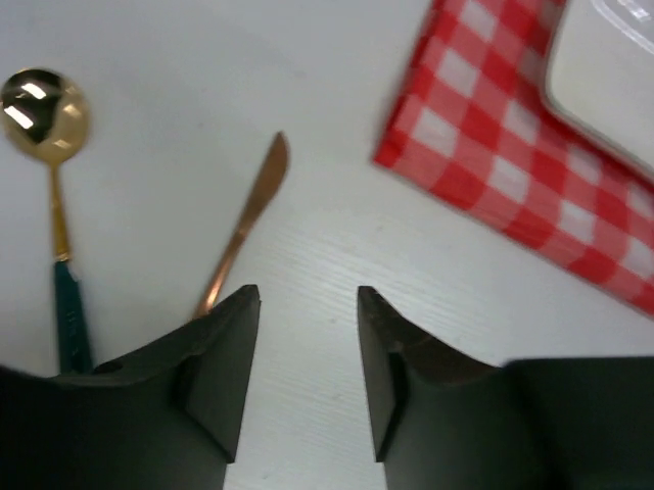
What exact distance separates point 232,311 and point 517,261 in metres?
0.248

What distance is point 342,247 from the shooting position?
0.255 metres

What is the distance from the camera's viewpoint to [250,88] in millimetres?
253

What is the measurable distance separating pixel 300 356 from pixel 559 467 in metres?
0.214

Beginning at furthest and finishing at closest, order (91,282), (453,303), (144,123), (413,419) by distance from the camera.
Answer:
(453,303), (144,123), (91,282), (413,419)

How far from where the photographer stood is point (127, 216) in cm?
22.0

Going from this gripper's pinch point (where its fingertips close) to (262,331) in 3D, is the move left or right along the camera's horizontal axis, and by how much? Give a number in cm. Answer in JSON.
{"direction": "left", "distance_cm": 3.4}

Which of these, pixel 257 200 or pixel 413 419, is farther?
pixel 257 200

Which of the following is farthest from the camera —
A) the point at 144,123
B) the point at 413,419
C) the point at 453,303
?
the point at 453,303

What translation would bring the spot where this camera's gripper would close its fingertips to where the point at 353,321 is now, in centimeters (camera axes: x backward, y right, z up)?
(-10.1, 2.0, -2.8)

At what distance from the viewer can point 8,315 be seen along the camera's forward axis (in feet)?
0.646

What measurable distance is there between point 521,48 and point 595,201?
5.31 inches

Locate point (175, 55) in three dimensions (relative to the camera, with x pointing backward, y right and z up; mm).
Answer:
(-241, -94, 119)

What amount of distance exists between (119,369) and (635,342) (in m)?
0.381

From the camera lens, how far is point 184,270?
22.5cm

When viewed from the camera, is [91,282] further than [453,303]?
No

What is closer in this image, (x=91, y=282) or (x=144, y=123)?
(x=91, y=282)

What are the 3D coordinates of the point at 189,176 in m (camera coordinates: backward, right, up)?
(-0.233, -0.082, 0.044)

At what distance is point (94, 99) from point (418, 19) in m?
0.233

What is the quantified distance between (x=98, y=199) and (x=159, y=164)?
38mm

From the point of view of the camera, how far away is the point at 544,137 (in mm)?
307

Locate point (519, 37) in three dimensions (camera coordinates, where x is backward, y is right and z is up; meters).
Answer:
(-0.318, 0.153, 0.172)

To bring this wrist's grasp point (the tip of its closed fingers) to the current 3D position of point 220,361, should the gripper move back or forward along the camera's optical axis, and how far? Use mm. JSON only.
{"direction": "back", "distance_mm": 51}

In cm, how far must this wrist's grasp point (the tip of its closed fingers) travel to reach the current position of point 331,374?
10.9

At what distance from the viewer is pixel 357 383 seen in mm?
245

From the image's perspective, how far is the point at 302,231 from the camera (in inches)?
9.81

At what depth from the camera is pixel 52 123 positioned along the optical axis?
0.203 m
